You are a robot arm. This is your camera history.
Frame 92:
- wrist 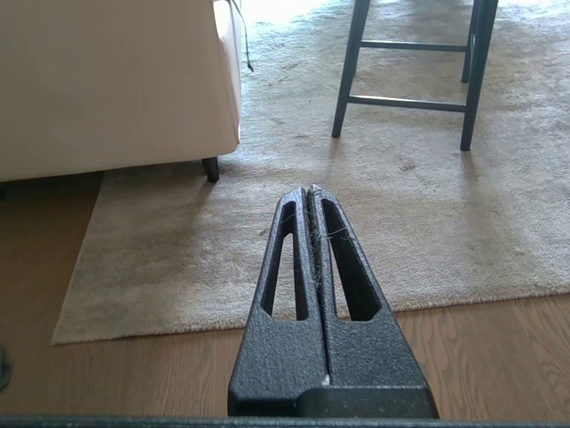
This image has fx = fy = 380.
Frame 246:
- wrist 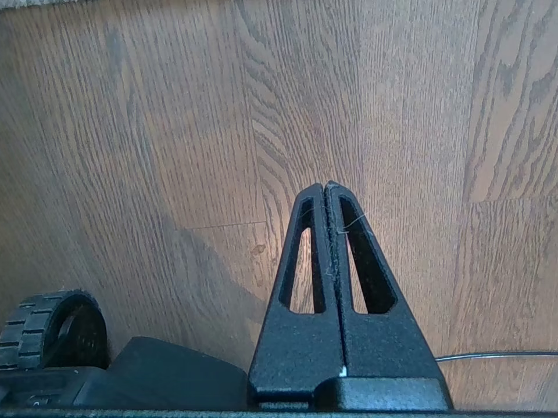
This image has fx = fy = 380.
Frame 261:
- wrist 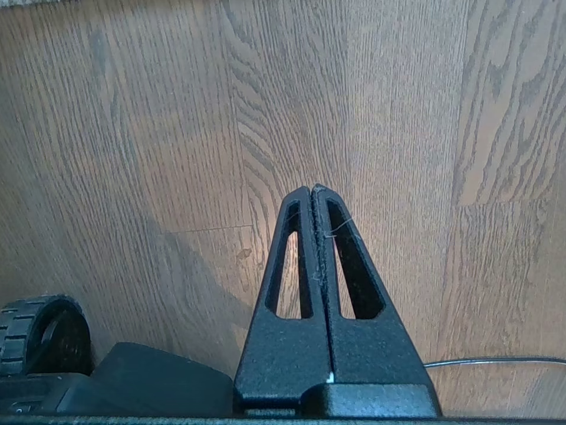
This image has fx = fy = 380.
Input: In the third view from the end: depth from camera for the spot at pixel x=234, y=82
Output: 87.2 cm.
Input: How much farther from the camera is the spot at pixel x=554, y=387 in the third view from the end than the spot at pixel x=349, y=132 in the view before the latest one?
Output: 26.3 cm.
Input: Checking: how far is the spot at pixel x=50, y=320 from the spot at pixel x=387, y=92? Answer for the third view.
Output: 48.2 cm.
